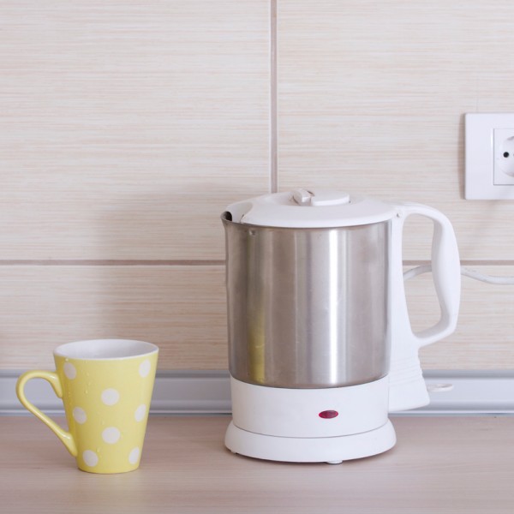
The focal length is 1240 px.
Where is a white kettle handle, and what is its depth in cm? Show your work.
Location: (399, 313)
Edges: (404, 409), (433, 210)
Size in the image = sqrt((433 - 404)^2 + (409 - 210)^2) = 201 px
Real size ≈ 17.8 cm
Depth = focal length * real size / size in the image = 1240 * 17.8 / 201 = 109.8 cm
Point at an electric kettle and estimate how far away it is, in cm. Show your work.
Location: (325, 322)
Edges: (304, 461), (345, 194)
Size in the image = sqrt((345 - 304)^2 + (461 - 194)^2) = 270 px
Real size ≈ 22.6 cm
Depth = focal length * real size / size in the image = 1240 * 22.6 / 270 = 103.8 cm
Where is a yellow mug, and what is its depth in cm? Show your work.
Location: (100, 401)
Edges: (97, 339), (104, 471)
Size in the image = sqrt((104 - 97)^2 + (471 - 339)^2) = 132 px
Real size ≈ 10.9 cm
Depth = focal length * real size / size in the image = 1240 * 10.9 / 132 = 102.4 cm
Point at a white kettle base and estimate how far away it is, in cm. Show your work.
Location: (311, 445)
Edges: (225, 445), (395, 442)
Size in the image = sqrt((395 - 225)^2 + (445 - 442)^2) = 170 px
Real size ≈ 14.2 cm
Depth = focal length * real size / size in the image = 1240 * 14.2 / 170 = 103.6 cm
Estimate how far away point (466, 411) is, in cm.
118.2
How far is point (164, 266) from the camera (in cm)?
118.9
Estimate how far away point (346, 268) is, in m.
1.022
